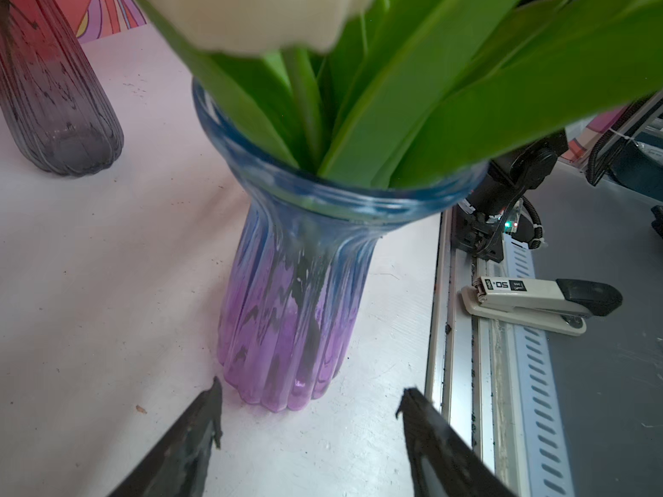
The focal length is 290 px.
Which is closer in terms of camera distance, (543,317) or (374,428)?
(374,428)

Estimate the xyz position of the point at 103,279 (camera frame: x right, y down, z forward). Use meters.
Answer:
(-0.214, 0.028, 0.252)

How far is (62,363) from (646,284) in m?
0.716

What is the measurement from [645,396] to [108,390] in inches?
20.62

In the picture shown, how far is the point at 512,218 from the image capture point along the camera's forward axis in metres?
0.479

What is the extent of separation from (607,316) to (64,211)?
2.162ft

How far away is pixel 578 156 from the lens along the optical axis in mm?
668

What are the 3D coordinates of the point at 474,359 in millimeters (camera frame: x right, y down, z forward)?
(149, 109, 316)

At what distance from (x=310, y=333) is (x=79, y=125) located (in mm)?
327

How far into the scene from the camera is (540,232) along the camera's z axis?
0.469m

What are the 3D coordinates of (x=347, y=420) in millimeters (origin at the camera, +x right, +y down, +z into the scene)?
(12, 134, 242)

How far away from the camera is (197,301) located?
10.31 inches

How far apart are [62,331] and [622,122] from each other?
918 mm

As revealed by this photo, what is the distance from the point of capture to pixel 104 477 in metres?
0.179

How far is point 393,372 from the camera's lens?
0.913 ft

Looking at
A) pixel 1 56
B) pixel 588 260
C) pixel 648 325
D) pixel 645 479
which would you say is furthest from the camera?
pixel 588 260

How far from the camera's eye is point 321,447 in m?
0.225

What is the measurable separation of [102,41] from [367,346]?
2.304ft

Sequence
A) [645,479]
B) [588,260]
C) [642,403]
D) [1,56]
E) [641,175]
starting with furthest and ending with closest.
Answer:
[641,175]
[588,260]
[642,403]
[645,479]
[1,56]

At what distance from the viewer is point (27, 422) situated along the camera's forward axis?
0.182 meters

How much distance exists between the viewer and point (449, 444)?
0.072m

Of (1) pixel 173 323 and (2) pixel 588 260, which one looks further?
(2) pixel 588 260

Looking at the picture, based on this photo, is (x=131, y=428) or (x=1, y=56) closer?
(x=131, y=428)
